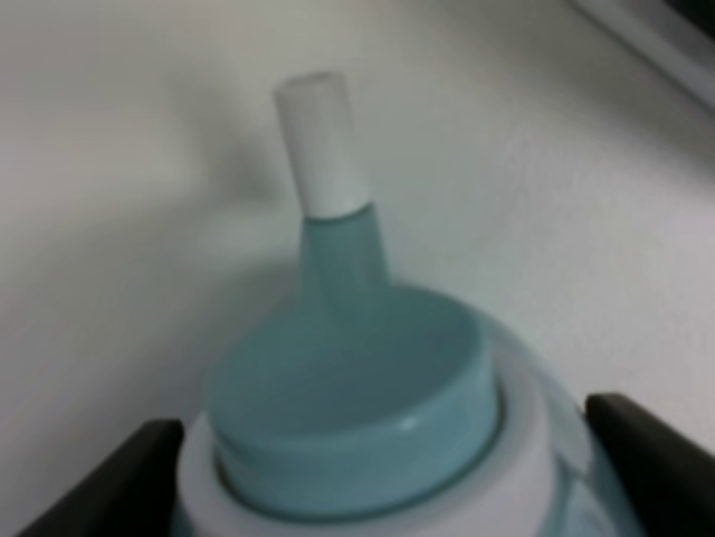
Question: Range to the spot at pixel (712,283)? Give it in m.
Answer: 0.12 m

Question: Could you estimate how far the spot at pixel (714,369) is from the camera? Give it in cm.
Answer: 12 cm

